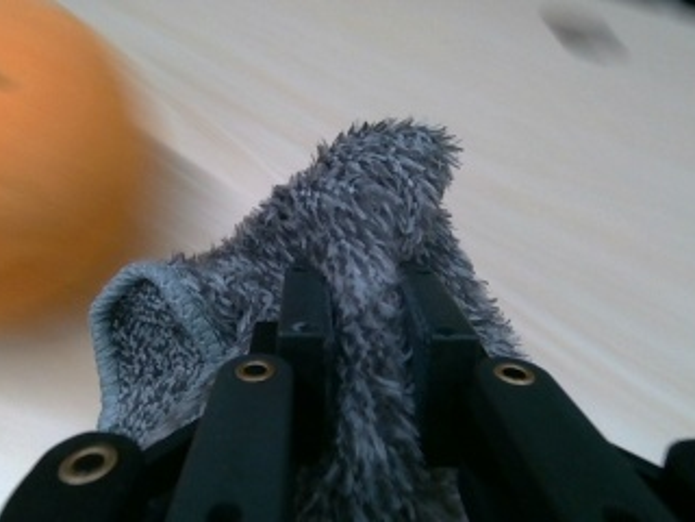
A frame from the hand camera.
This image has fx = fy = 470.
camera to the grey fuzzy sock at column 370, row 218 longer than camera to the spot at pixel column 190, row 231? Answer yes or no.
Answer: No.
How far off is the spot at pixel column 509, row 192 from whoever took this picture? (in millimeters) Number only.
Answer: 248
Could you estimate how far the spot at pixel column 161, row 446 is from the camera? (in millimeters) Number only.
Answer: 65
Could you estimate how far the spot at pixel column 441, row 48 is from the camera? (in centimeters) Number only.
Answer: 33.2
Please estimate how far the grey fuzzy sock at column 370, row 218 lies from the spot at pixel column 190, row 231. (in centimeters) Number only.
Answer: 14.2
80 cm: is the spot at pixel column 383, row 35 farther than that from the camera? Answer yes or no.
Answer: No.
